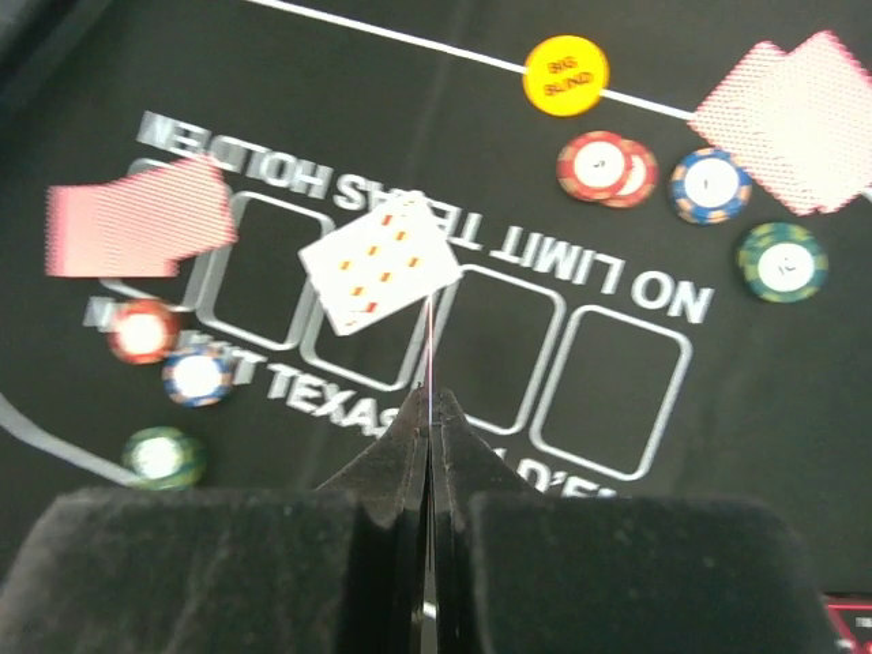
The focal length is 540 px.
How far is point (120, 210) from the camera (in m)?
0.374
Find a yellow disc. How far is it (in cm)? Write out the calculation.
Position in the image: (567, 68)
Edge pixels: (523, 76), (608, 76)
Size in the image = 608 - 523 = 85 px
Physical size ≈ 5.1 cm
Distance from the camera = focal length * physical size / size in the image = 540 * 5.1 / 85 = 32.4 cm
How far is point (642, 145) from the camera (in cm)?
32.2
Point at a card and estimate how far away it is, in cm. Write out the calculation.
Position in the image: (388, 259)
Edge pixels: (318, 293), (441, 232)
Size in the image = sqrt((441 - 318)^2 + (293 - 232)^2) = 137 px
Physical size ≈ 9.1 cm
Distance from the camera = focal length * physical size / size in the image = 540 * 9.1 / 137 = 35.9 cm
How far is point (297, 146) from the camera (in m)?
0.357
